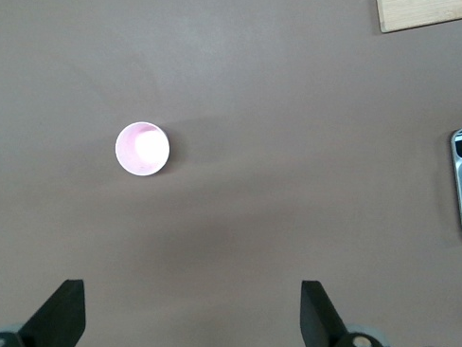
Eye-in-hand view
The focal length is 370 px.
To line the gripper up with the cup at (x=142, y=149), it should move 0.113m left and 0.026m up.
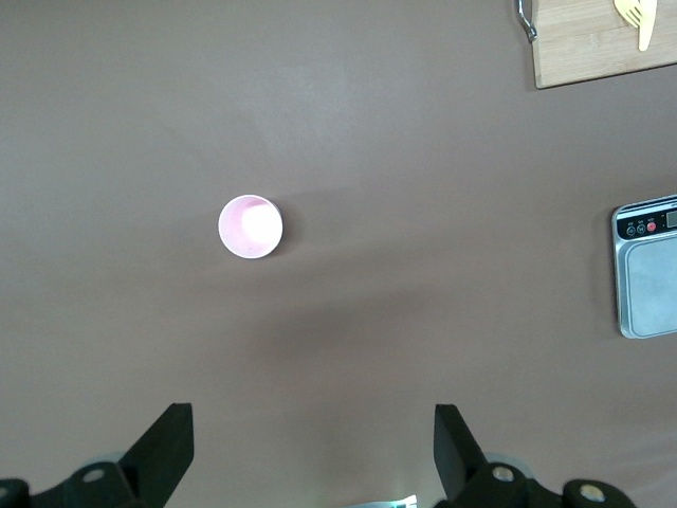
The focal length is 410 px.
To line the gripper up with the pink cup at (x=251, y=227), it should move 0.115m left and 0.070m up.
